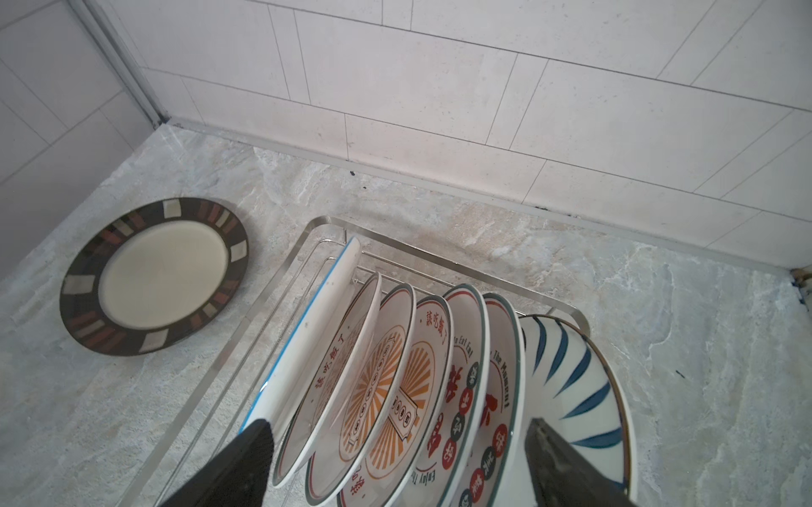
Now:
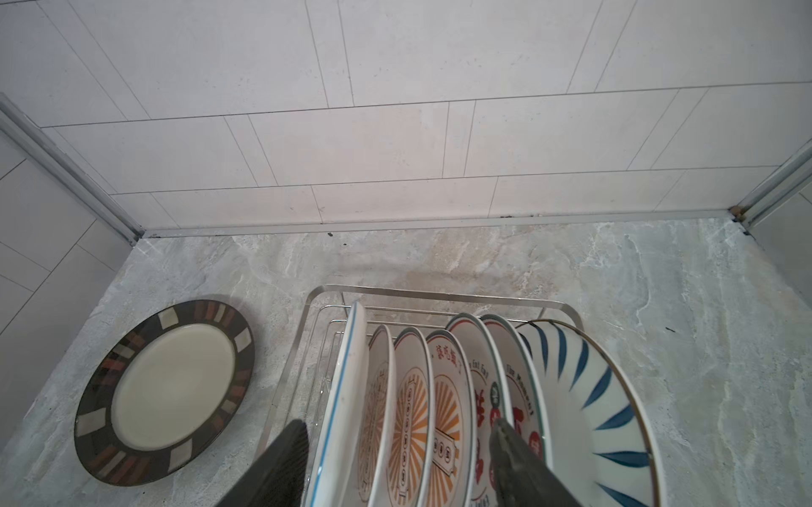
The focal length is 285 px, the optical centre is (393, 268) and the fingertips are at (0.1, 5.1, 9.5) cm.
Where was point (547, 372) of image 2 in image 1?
[536, 370]
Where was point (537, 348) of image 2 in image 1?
[533, 344]
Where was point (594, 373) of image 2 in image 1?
[588, 386]
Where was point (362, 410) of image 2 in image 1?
[328, 346]
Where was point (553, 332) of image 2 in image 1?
[556, 333]
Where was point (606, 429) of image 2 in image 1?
[583, 446]
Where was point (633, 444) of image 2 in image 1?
[610, 470]
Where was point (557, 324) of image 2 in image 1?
[564, 325]
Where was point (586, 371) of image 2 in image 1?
[580, 381]
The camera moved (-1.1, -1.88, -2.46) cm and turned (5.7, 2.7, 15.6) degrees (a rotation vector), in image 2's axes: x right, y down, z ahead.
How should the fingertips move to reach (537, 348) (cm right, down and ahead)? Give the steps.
In image 1: (533, 344)
Lens distortion: small
Corrected for the turn = (533, 344) rotated by (-5.7, -2.7, -15.6) degrees = (539, 333)
Shift in y = 333 − 348 = -15 px
Pixels from centre = 333 − 268 = 65 px
Depth = (focal length × move down − pixels from centre × move ahead) / shift = (285 × (-1.88) − 65 × (-2.46)) / (-15) = (-535.8 − (-159.9)) / (-15) = -375.9 / (-15) = 25.1 cm
Right of the camera ≈ 12.7 cm
Down from the camera ≈ 6.6 cm
From the fingertips = (right, down, depth) − fingertips = (12.7, 6.6, 25.1) − (0.1, 5.1, 9.5) = (12.6, 1.5, 15.6) cm
Between the fingers? no
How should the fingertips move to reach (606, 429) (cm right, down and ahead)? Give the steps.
In image 1: (583, 446)
Lens distortion: small, but non-square pixels can throw off triangulation
Depth by eye ≈ 19.5 cm
Right of the camera ≈ 14.7 cm
Down from the camera ≈ 10.3 cm
From the fingertips = (right, down, depth) − fingertips = (14.7, 10.3, 19.5) − (0.1, 5.1, 9.5) = (14.6, 5.2, 10.0) cm
Between the fingers? no
